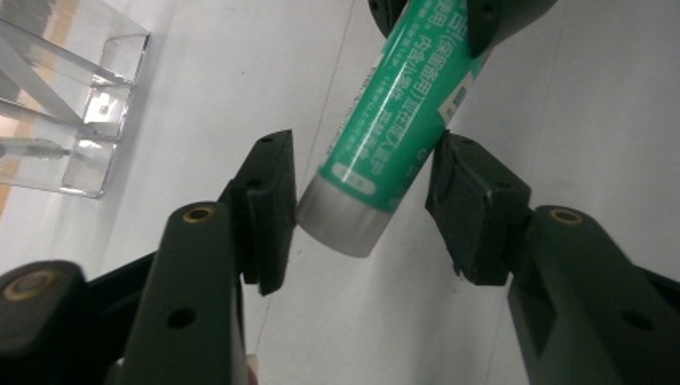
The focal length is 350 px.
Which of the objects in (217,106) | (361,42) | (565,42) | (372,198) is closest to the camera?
(372,198)

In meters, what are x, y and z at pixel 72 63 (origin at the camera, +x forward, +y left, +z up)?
(0.210, 0.162, 0.078)

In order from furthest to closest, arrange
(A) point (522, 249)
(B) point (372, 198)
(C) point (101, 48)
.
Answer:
(C) point (101, 48) → (B) point (372, 198) → (A) point (522, 249)

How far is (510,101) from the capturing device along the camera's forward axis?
12.7cm

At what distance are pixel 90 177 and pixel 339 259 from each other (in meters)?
0.188

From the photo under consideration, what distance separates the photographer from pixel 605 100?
0.372ft

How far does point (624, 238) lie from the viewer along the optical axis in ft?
0.341

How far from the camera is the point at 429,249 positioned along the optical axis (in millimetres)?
129

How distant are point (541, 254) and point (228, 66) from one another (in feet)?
0.634

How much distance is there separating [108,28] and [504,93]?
9.66 inches

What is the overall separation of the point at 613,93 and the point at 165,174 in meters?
0.218

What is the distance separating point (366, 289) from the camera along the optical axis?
5.39 inches

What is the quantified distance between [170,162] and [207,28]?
8.9 cm

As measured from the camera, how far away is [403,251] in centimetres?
13.3

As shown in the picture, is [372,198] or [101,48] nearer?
[372,198]

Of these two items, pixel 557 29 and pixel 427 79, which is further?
pixel 557 29

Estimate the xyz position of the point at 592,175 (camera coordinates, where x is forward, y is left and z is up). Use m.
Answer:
(0.111, -0.082, 0.005)

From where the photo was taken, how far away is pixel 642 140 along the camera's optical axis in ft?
0.351

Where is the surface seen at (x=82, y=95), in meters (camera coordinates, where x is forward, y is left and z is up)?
(0.217, 0.161, 0.061)

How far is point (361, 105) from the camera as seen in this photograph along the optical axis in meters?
0.079

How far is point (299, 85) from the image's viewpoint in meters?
0.175

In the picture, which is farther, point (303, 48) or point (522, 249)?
point (303, 48)

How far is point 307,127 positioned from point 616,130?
0.392 feet
